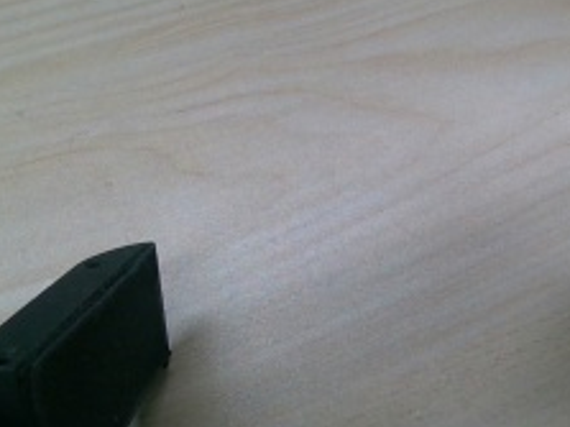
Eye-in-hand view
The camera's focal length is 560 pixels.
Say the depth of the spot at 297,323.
Roughly 10.6 centimetres.

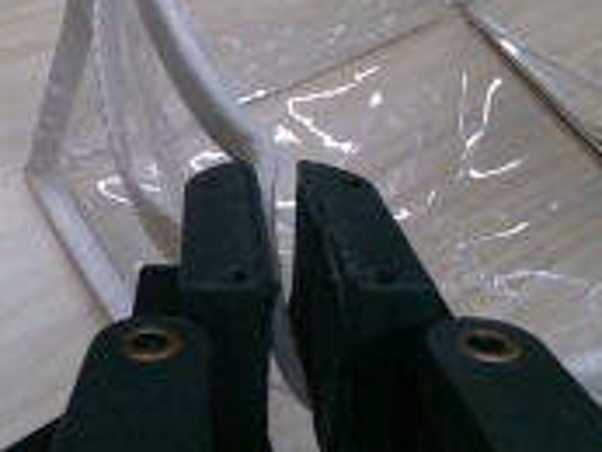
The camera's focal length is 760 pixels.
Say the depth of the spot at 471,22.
Roughly 40.7 centimetres.

